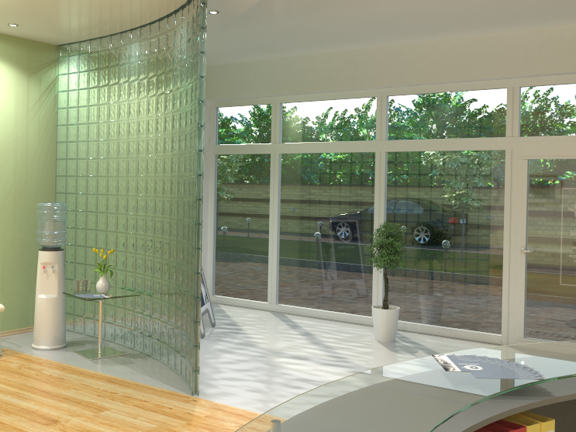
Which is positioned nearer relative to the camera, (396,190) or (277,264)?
(396,190)

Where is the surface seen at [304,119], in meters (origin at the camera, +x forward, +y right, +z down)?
(9.30, 0.22, -1.32)

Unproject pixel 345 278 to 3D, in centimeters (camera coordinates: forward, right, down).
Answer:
(899, 75, 81)

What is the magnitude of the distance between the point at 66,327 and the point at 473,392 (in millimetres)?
6909

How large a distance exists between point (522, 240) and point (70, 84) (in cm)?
544

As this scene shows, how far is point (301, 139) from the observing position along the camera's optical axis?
9332 millimetres

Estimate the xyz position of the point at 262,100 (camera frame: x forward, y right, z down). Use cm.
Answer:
(967, -36, -163)

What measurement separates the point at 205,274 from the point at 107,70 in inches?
149

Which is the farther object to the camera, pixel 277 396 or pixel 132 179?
pixel 132 179

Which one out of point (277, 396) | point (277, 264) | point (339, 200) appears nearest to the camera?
point (277, 396)

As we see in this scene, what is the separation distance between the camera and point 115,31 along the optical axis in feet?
23.9

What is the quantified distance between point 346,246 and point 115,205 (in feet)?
10.1

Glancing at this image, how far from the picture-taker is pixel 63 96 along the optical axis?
8045 mm

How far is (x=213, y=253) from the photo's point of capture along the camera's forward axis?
1027cm

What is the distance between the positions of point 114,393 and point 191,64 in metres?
2.83

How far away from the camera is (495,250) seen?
7.85 meters

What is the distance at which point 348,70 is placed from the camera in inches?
344

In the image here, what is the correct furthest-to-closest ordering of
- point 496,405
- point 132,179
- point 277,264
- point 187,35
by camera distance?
point 277,264 → point 132,179 → point 187,35 → point 496,405

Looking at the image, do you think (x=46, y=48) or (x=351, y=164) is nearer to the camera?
(x=46, y=48)

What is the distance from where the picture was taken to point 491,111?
785cm

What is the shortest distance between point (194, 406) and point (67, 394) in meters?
1.09

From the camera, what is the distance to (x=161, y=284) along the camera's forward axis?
668 centimetres

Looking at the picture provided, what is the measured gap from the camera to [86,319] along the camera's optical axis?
7.82m
